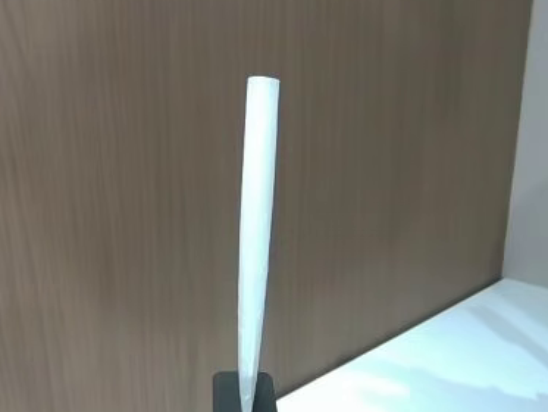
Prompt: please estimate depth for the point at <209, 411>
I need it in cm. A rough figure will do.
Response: 47 centimeters

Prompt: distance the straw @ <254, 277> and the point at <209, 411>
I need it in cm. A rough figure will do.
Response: 36 centimeters

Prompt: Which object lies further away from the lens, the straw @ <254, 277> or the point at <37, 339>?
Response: the point at <37, 339>

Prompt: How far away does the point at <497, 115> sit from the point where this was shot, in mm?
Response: 743 millimeters

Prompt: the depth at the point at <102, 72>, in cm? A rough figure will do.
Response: 36 centimeters

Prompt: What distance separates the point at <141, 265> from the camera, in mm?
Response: 404 millimeters

